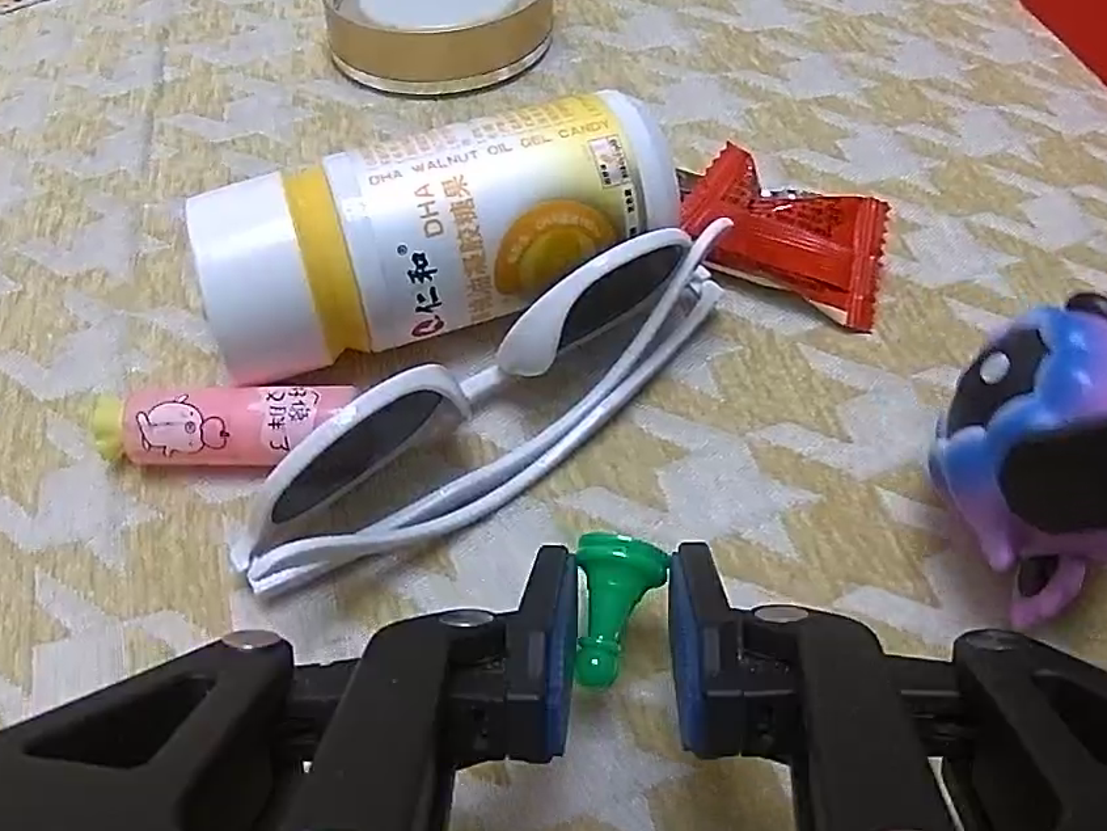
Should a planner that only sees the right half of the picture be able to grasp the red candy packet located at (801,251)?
yes
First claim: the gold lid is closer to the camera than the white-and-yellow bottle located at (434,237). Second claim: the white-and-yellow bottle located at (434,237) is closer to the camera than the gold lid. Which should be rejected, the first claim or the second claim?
the first claim
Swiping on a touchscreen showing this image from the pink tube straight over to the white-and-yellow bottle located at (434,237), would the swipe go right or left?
right
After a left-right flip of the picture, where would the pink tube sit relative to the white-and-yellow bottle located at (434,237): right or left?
right
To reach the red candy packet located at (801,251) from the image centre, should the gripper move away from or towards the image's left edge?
away from
